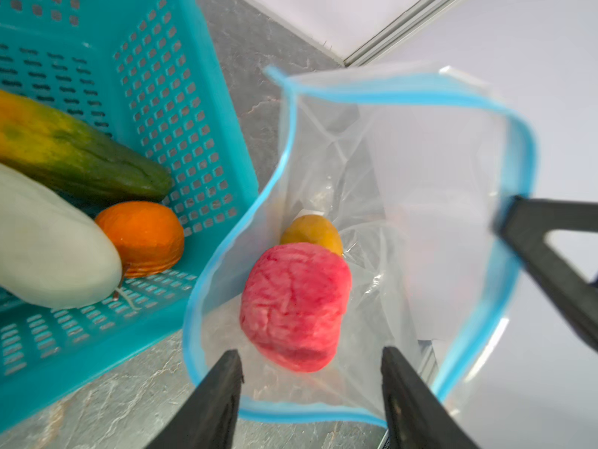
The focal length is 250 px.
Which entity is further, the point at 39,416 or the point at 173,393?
the point at 173,393

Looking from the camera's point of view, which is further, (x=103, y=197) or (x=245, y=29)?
(x=245, y=29)

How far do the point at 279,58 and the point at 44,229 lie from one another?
1.380ft

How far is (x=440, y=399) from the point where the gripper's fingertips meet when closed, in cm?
8.5

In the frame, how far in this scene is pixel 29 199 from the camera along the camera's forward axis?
0.140m

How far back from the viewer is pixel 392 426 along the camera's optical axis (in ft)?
0.271

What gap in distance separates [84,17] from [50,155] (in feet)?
0.430

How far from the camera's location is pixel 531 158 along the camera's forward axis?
9.1 centimetres

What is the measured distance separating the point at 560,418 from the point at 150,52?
884mm

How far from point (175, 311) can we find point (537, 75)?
693 mm

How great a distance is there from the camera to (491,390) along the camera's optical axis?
1.884 ft

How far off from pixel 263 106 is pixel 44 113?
0.265 metres

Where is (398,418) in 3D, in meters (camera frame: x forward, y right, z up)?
(0.079, 0.031, -0.057)

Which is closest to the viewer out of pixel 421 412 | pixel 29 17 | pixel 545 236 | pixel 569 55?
pixel 421 412

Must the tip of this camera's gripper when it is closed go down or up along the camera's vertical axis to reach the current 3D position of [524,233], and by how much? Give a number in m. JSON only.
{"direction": "up", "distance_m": 0.046}

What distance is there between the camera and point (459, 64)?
537mm

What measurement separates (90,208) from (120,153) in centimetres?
5.5

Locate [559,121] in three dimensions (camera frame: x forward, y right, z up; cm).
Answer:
(45.6, 49.4, 18.2)

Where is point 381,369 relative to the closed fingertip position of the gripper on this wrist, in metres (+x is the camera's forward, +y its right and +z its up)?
(0.003, 0.030, -0.003)

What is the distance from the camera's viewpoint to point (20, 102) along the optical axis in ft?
0.519

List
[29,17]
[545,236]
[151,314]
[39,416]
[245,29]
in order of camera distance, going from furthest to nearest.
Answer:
[245,29]
[29,17]
[39,416]
[151,314]
[545,236]

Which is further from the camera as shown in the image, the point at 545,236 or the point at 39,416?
the point at 39,416

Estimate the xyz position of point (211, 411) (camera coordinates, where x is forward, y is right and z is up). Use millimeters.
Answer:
(69, -23, -47)

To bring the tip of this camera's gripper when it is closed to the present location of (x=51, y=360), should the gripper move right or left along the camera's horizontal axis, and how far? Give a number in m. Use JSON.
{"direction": "left", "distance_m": 0.107}

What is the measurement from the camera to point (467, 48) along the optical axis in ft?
1.721

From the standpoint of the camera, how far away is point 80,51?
0.734 ft

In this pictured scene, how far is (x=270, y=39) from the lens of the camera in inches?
16.97
